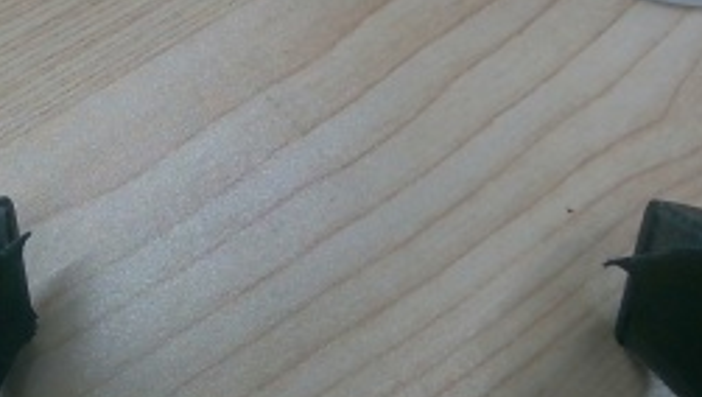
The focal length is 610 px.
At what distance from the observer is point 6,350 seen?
0.239 feet

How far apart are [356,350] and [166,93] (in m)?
0.058

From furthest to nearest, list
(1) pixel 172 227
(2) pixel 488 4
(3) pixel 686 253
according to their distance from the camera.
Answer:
(2) pixel 488 4 → (1) pixel 172 227 → (3) pixel 686 253

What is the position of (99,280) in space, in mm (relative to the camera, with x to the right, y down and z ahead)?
(-41, 13, 93)

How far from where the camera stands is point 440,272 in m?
0.101

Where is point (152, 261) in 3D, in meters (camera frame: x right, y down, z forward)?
(-0.033, 0.010, 0.096)

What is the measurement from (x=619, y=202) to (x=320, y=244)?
52mm

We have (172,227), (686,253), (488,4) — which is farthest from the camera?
(488,4)

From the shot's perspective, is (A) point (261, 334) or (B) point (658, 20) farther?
(B) point (658, 20)

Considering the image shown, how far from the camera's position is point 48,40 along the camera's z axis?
11.2 cm

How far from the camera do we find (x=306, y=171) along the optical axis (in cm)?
10.6

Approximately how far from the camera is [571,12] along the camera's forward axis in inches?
5.05

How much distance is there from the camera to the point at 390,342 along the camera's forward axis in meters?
0.095

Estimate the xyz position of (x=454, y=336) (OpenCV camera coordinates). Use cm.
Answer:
(1.6, 2.2, 9.6)

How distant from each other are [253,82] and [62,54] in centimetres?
3.7

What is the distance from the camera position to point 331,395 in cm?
9.0

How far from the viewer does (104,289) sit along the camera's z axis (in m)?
0.093

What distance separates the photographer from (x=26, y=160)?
0.101 m

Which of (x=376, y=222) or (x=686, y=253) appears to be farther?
(x=376, y=222)

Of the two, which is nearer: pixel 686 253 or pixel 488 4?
pixel 686 253

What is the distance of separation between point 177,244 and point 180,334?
0.59 inches

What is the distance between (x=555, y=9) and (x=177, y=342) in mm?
97

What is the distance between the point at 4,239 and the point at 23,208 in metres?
0.023
